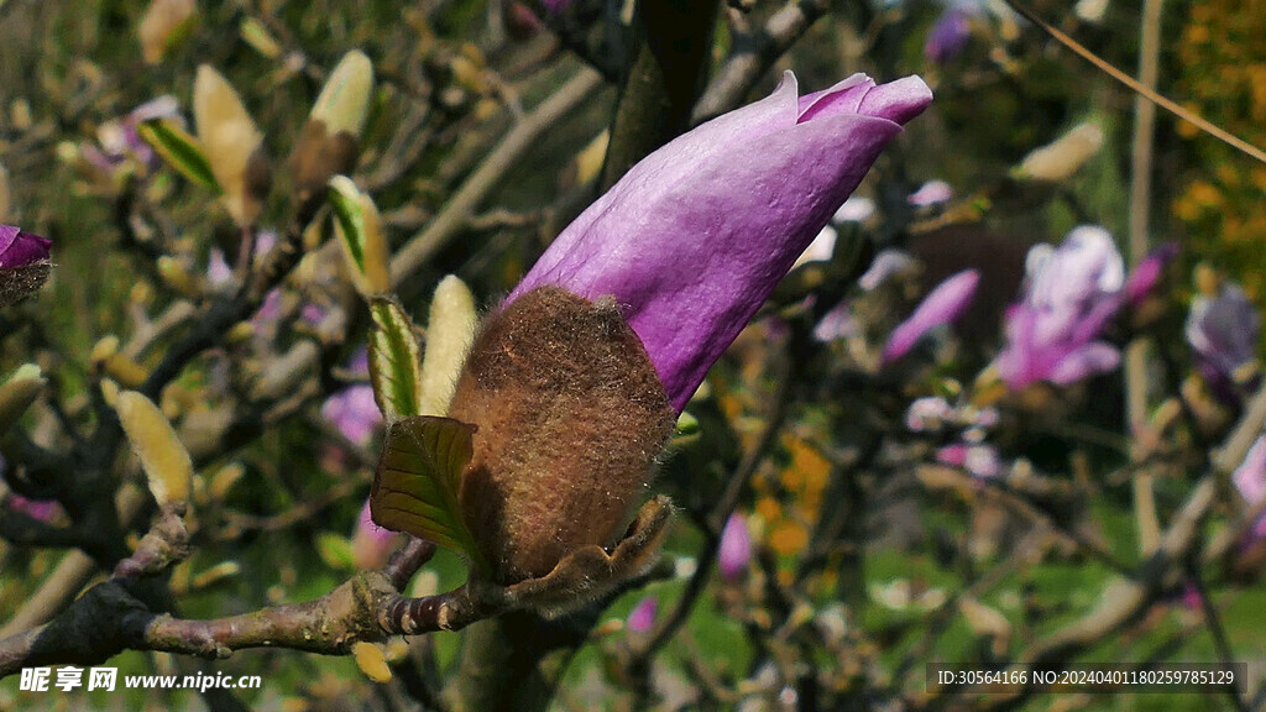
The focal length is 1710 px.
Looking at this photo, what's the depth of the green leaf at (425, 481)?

16.9 centimetres

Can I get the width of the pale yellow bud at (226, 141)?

1.0 centimetres

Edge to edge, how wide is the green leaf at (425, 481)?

1.3 centimetres

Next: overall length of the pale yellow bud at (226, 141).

2.6 centimetres

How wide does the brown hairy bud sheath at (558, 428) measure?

2.1 centimetres

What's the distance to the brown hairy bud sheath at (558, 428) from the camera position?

17.0 centimetres

